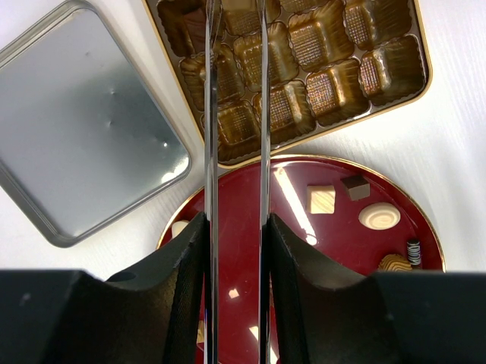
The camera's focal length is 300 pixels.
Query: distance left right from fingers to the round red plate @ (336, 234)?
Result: Right by 10 centimetres
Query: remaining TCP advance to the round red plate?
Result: 8 centimetres
